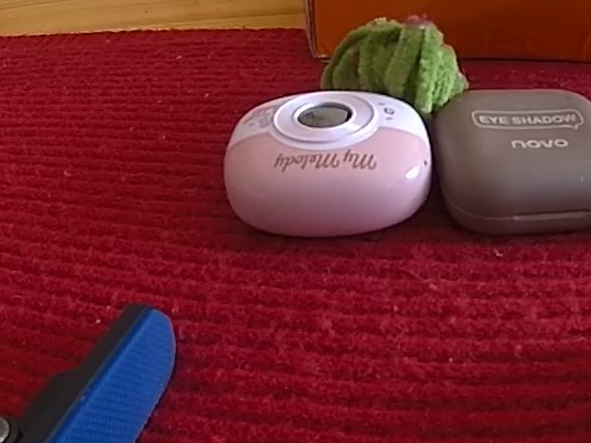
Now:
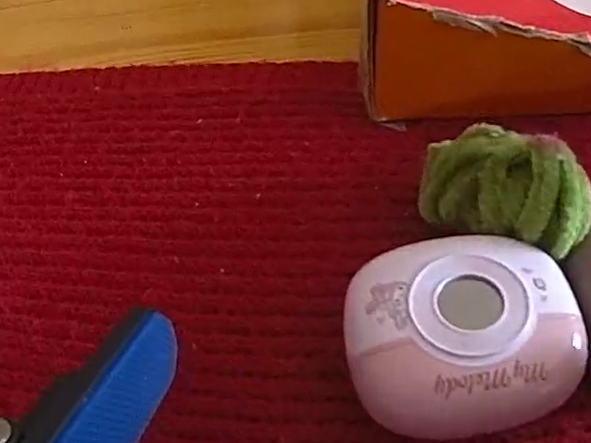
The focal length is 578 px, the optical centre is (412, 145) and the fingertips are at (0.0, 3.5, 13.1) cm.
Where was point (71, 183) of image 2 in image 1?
[70, 92]
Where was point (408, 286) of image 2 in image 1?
[279, 106]
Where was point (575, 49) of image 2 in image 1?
out of view
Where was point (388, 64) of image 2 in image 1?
[321, 2]
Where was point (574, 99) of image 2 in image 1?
[482, 36]
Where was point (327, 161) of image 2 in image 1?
[270, 80]
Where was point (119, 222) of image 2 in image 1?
[98, 111]
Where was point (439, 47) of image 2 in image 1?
out of view
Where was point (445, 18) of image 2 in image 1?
out of view
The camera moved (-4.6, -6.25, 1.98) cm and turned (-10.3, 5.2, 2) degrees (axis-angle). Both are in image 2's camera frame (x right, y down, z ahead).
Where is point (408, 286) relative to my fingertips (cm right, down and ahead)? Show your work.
Same point in image 1: (279, 106)
Lens distortion: small
Without the rotation = (279, 106) rotated by (10.3, -5.2, -2) degrees = (214, 3)
Disparity in y = 3 − 286 = -283 px
Pixels from centre = 3 − 145 = -142 px
Depth = (focal length × move down − pixels from centre × move ahead) / disparity = (578 × (-6.25) − (-142) × 1.98) / (-283) = (-3612.5 − (-281.16)) / (-283) = -3331.34 / (-283) = 11.8 cm
Right of the camera = (x − centre x) × depth / focal length = (408 − 412) × 11.8 / 578 = -0.1 cm
Down from the camera = (y − centre y) × depth / focal length = (286 − 145) × 11.8 / 578 = 2.9 cm
Offset = (right, down, depth) − fingertips = (-0.1, 2.9, 11.8) − (0.0, 3.5, 13.1) = (-0.1, -0.6, -1.3) cm
Is that point where the fingertips would close? yes
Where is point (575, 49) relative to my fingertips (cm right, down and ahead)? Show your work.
Same point in image 1: out of view, so can't triangulate
Depth by eye ≈ 15.3 cm
Right of the camera ≈ 4.5 cm
Down from the camera ≈ -2.7 cm
Offset = (right, down, depth) − fingertips = (4.5, -2.7, 15.3) − (0.0, 3.5, 13.1) = (4.5, -6.2, 2.2) cm
Is that point where the fingertips would close? no
